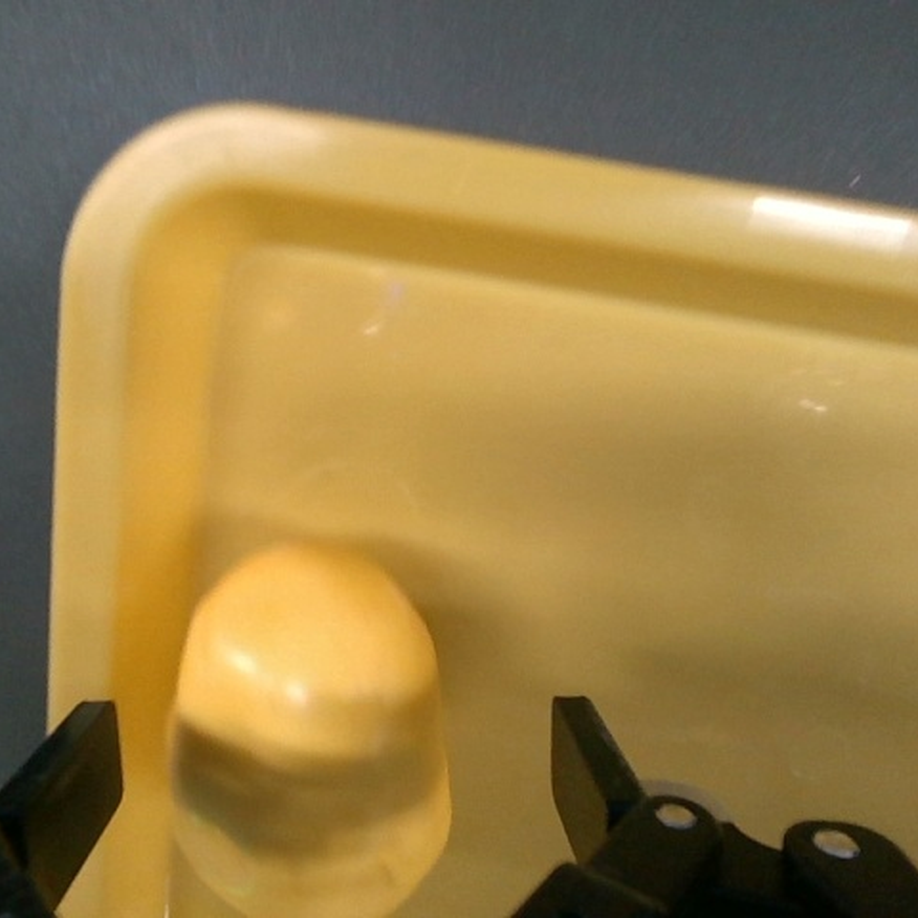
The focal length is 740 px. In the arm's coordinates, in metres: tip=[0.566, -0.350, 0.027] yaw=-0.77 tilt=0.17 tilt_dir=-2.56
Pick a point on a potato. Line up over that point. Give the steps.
Potato: at (308, 718)
Where the gripper would land: (338, 747)
Gap right in the picture ≈ -0.003 m
Gap up in the picture ≈ 0.021 m
Picture right, in the arm's axes = (cos(yaw), sin(yaw)) = (cos(-0.77), sin(-0.77)) = (0.718, -0.696)
Picture up, in the arm's axes = (-sin(yaw), cos(yaw)) = (0.696, 0.718)
Move = gap right · picture right + gap up · picture up = -0.003 · (0.718, -0.696) + 0.021 · (0.696, 0.718) = (0.012, 0.017) m
Target = tip + move = (0.566, -0.350) + (0.012, 0.017) = (0.578, -0.333) m
Distance to move = √(0.012² + 0.017²) = 0.021 m
Lined up before the move (within 0.02 m)? 0.021 ≥ 0.02, so no
